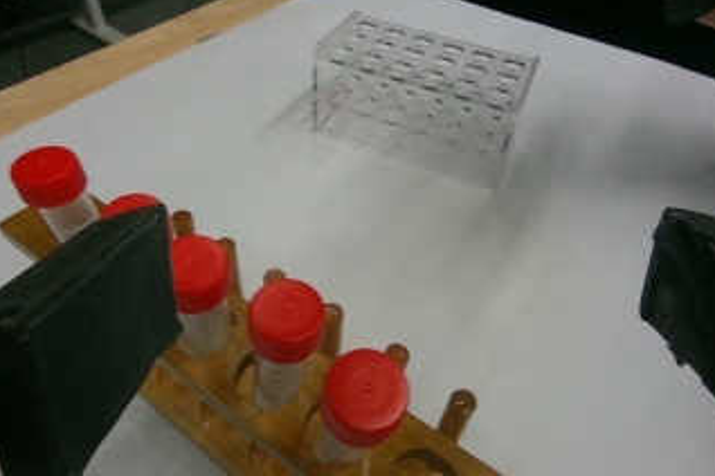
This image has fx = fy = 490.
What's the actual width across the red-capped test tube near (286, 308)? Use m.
Approx. 0.018 m.

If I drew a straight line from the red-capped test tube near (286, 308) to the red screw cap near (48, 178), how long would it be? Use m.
Approx. 0.095 m.

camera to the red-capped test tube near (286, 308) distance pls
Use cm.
Approx. 12.9 cm.

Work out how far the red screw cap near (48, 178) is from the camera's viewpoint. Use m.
Approx. 0.159 m.

